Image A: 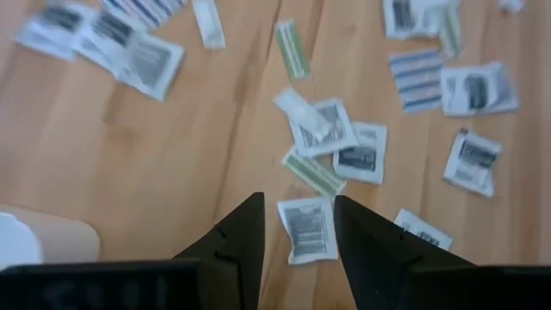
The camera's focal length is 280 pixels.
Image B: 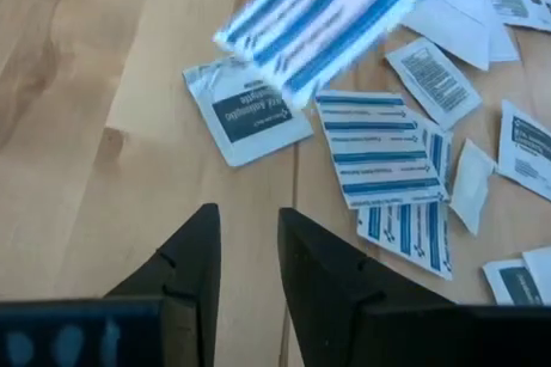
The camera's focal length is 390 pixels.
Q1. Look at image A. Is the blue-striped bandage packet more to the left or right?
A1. right

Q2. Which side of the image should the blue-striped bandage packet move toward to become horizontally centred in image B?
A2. left

